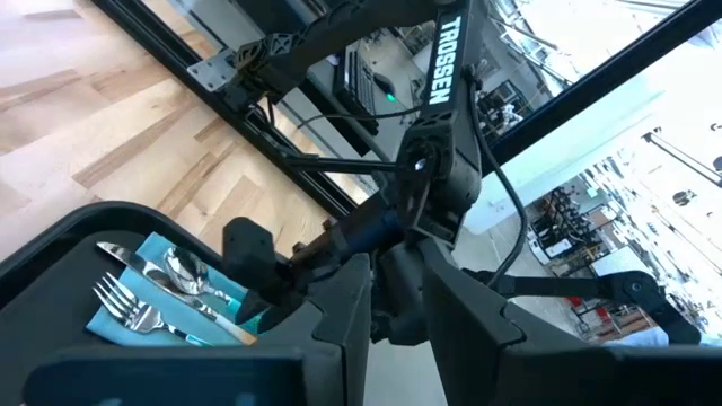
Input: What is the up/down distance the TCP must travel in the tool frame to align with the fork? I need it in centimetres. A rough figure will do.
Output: 15 down
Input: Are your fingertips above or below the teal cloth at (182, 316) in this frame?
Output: above
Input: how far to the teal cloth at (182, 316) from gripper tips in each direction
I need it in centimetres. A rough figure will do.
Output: 19 left, 17 down, 21 forward
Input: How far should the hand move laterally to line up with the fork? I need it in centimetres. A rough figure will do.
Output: 22 left
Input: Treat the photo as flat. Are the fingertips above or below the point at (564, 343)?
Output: above
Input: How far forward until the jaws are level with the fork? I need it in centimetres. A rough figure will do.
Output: 18
